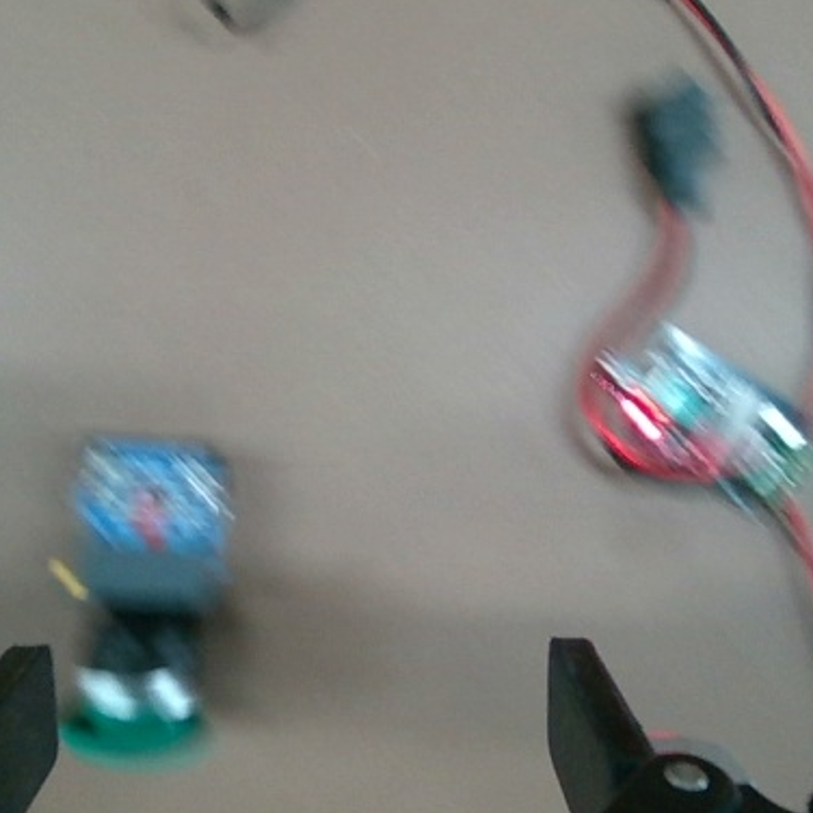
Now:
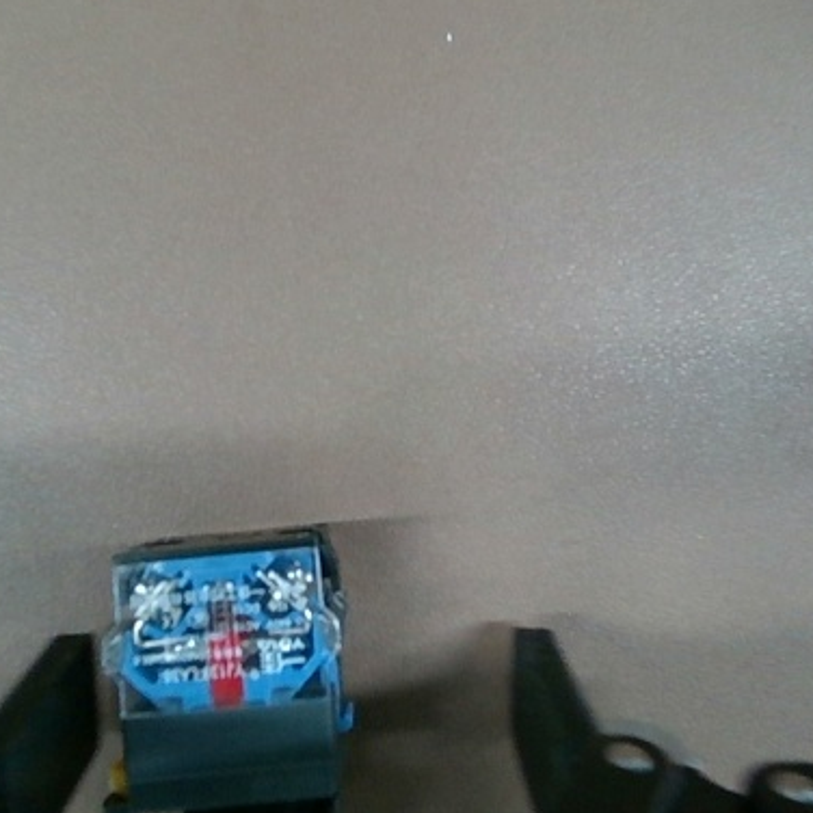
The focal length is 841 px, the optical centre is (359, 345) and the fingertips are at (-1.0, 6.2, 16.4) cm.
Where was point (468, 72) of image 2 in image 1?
[368, 166]
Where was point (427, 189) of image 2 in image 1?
[327, 238]
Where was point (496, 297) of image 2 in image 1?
[359, 318]
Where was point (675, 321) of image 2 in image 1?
[469, 355]
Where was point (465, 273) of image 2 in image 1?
[341, 298]
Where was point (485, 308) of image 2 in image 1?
[350, 325]
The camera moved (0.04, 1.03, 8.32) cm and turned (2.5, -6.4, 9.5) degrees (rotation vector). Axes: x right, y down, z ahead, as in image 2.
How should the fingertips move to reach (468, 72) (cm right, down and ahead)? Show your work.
In image 1: (368, 166)
Lens distortion: small
Without the rotation = (368, 166) rotated by (-2.5, 6.4, -9.5) degrees = (435, 196)
Parallax in y = 196 − 72 = 124 px
Pixels from centre = 196 − 345 = -149 px
Depth = (focal length × move down − pixels from centre × move ahead) ÷ parallax = (841 × 1.03 − (-149) × 8.32) ÷ 124 = (866.23 − (-1239.68)) ÷ 124 = 2105.91 ÷ 124 = 17.0 cm
Right of the camera = (x − centre x) × depth ÷ focal length = (468 − 359) × 17.0 ÷ 841 = 2.2 cm
Down from the camera = (y − centre y) × depth ÷ focal length = (72 − 345) × 17.0 ÷ 841 = -5.5 cm
Offset = (right, down, depth) − fingertips = (2.2, -5.5, 17.0) − (-1.0, 6.2, 16.4) = (3.2, -11.7, 0.6) cm
Would closing now pinch that exact spot? no
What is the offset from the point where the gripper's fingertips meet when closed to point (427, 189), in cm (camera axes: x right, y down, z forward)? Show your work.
In image 1: (327, 238)
Lens distortion: small
Without the rotation = (327, 238) rotated by (-2.5, 6.4, -9.5) degrees = (406, 274)
Parallax in y = 274 − 189 = 85 px
Pixels from centre = 274 − 345 = -71 px
Depth = (focal length × move down − pixels from centre × move ahead) ÷ parallax = (841 × 1.03 − (-71) × 8.32) ÷ 85 = (866.23 − (-590.72)) ÷ 85 = 1456.95 ÷ 85 = 17.1 cm
Right of the camera = (x − centre x) × depth ÷ focal length = (427 − 359) × 17.1 ÷ 841 = 1.4 cm
Down from the camera = (y − centre y) × depth ÷ focal length = (189 − 345) × 17.1 ÷ 841 = -3.2 cm
Offset = (right, down, depth) − fingertips = (1.4, -3.2, 17.1) − (-1.0, 6.2, 16.4) = (2.4, -9.4, 0.7) cm
Would closing now pinch that exact spot? no
